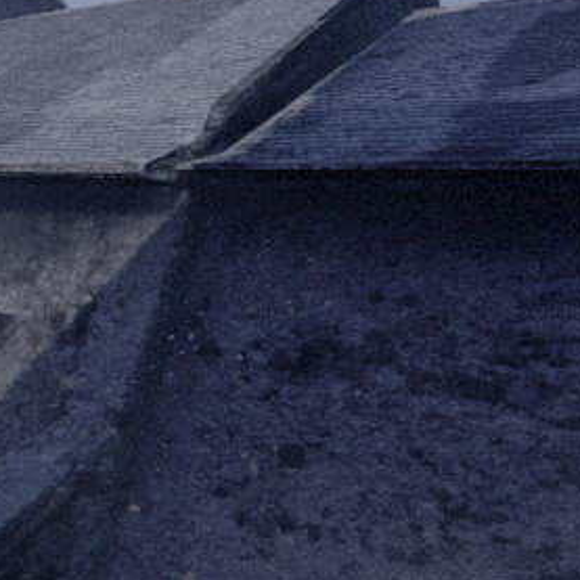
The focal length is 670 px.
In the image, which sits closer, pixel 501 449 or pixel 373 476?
pixel 501 449

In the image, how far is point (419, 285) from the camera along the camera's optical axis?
4.98 meters

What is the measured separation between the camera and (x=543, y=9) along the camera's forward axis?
8.44 metres

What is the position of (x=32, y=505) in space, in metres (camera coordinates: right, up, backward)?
(-1.76, -1.43, -5.03)

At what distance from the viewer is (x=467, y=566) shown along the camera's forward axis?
4380 millimetres

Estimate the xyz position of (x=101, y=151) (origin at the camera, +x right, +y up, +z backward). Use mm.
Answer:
(-1775, 1349, -6325)

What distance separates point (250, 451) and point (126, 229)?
89.0 inches

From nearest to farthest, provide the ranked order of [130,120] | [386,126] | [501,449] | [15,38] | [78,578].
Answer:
1. [501,449]
2. [78,578]
3. [386,126]
4. [130,120]
5. [15,38]

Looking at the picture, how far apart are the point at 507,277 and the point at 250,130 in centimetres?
314

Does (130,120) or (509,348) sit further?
(130,120)

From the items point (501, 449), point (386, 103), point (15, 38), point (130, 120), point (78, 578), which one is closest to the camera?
point (501, 449)

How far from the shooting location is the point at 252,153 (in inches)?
236

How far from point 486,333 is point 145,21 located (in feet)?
30.9

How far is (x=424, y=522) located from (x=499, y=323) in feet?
4.52

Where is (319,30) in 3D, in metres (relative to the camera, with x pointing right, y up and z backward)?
(0.36, 3.13, -7.63)

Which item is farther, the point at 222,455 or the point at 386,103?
the point at 386,103

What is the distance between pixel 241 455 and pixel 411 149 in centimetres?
272

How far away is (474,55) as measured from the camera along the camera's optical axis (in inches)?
286

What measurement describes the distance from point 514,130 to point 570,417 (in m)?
2.24

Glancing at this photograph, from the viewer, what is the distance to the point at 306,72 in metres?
7.47

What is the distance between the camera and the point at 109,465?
5527 millimetres

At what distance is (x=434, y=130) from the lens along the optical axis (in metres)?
5.55

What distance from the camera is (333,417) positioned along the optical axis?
5059 mm
